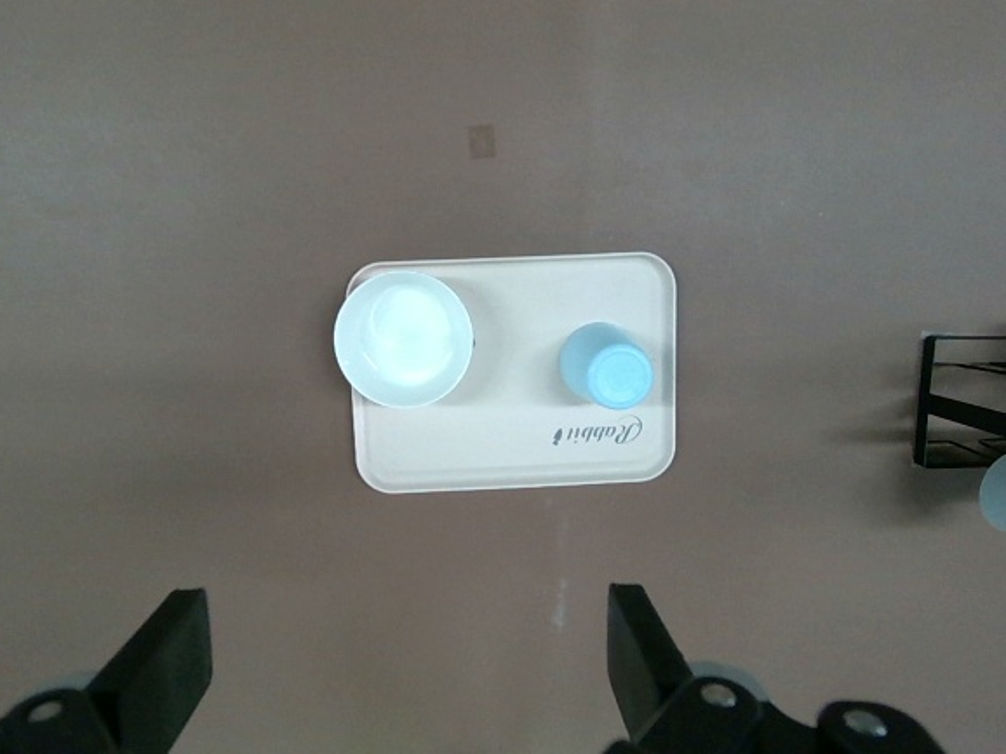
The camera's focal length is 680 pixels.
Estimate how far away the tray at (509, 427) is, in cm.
65.6
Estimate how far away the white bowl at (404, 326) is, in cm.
59.6
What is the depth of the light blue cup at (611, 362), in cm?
58.0
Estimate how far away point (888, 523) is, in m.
0.669
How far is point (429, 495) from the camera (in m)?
0.653
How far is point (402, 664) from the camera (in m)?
0.673
